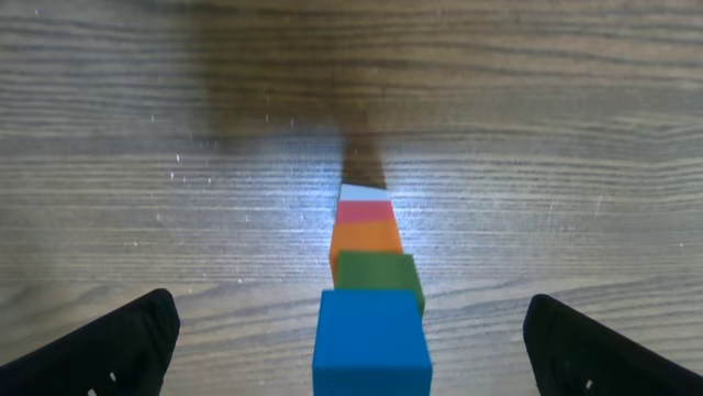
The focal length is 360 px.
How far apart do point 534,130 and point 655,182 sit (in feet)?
0.250

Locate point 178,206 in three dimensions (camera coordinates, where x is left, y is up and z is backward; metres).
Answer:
(0.097, -0.003, -0.204)

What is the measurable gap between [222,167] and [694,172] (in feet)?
0.836

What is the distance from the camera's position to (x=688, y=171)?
192 millimetres

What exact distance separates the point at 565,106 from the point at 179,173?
0.675ft

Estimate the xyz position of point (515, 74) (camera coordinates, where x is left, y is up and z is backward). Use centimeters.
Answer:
(-8.1, 6.3, -17.6)

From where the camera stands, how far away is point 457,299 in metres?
0.224

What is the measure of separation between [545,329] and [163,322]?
96 mm

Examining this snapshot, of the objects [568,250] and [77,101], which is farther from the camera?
[568,250]

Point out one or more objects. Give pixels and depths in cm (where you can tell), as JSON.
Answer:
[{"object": "green cube", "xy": [379, 273], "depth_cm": 11.4}, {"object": "blue cube", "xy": [370, 348]}, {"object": "orange cube", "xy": [366, 238], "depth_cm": 13.5}, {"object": "pale cube", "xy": [364, 193], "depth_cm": 19.2}]

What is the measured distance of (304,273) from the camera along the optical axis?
0.716ft

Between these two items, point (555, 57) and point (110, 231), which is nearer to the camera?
point (555, 57)

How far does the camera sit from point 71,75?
0.590ft

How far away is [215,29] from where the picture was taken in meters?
0.171

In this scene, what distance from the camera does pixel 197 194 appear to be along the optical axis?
0.201m

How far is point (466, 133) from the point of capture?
0.613ft

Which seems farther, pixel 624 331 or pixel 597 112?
pixel 624 331

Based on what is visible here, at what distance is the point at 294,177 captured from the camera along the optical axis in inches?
7.75
